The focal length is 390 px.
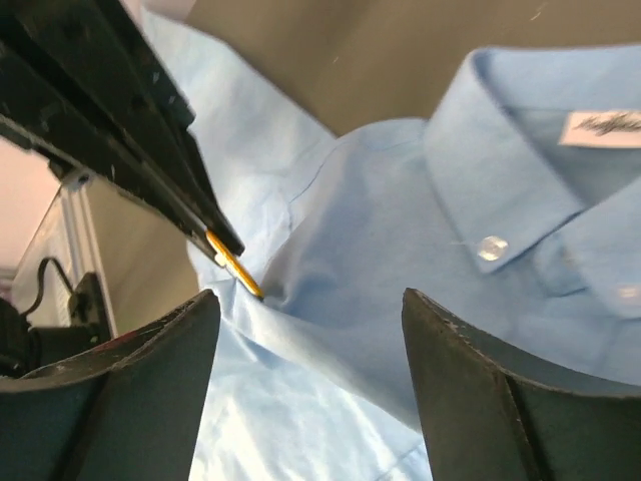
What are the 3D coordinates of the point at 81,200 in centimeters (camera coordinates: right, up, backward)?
(-34.7, 6.2, -56.5)

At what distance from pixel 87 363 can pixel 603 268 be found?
0.596 feet

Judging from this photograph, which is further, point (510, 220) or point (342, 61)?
point (342, 61)

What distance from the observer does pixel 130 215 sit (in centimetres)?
45.9

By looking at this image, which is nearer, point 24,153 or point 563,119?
point 563,119

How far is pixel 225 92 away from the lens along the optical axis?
36.3 cm

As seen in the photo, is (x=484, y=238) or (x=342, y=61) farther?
(x=342, y=61)

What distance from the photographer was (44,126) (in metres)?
0.145

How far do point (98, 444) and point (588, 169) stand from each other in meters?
0.199

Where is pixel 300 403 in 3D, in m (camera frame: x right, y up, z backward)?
(-0.013, -0.105, -0.258)

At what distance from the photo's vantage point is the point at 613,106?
0.550 feet

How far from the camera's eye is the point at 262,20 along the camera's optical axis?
348 millimetres

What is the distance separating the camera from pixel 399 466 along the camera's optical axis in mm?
211

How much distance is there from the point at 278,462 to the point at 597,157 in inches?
10.08

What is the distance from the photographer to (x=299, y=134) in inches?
11.60

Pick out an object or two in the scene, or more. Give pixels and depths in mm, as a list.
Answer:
- collar label [606,125]: 168 mm

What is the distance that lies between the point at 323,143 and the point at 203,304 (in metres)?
0.181

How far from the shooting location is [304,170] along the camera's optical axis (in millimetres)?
285
